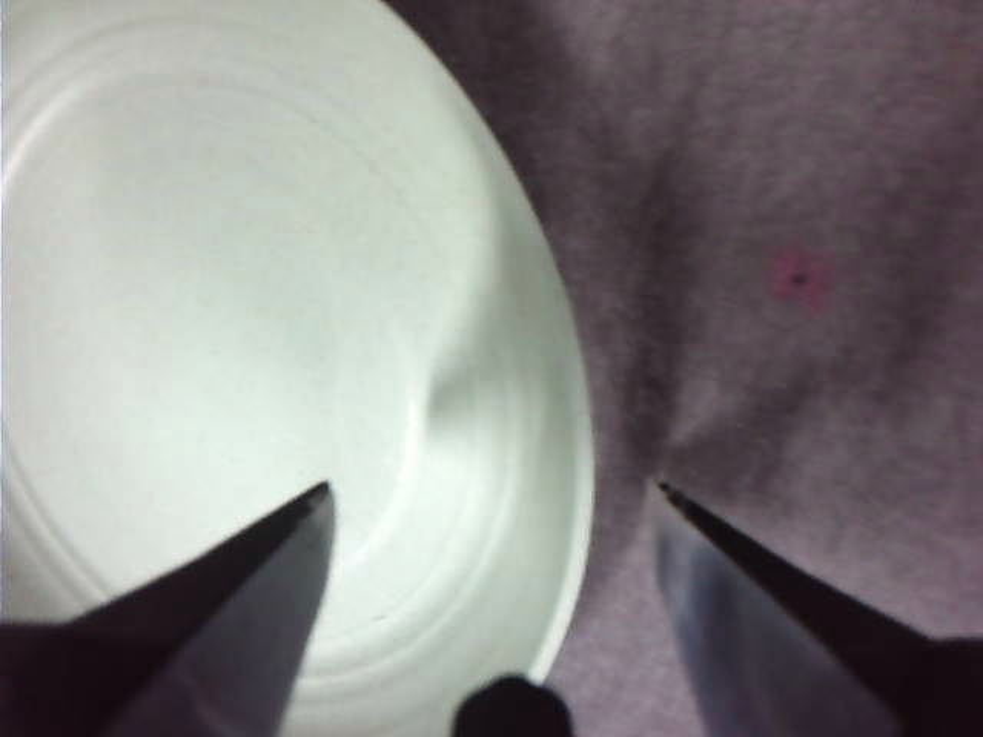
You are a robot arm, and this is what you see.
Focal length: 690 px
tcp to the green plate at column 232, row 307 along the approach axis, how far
4.8 centimeters

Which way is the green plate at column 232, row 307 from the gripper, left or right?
left

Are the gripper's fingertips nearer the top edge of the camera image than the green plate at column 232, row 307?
no

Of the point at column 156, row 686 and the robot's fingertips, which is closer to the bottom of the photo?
the point at column 156, row 686

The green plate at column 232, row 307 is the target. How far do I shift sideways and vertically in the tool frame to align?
6.6 centimeters left, then 2.4 centimeters up

